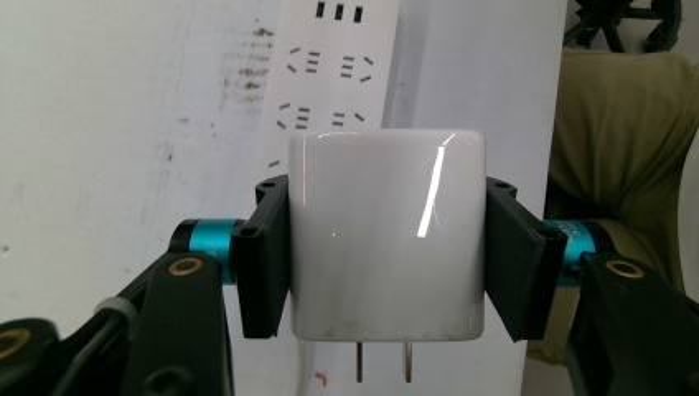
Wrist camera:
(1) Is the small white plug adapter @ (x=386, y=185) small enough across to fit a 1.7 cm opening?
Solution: no
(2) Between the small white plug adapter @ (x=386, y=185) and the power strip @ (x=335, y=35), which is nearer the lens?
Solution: When the power strip @ (x=335, y=35) and the small white plug adapter @ (x=386, y=185) are compared by distance to the camera, the closer is the small white plug adapter.
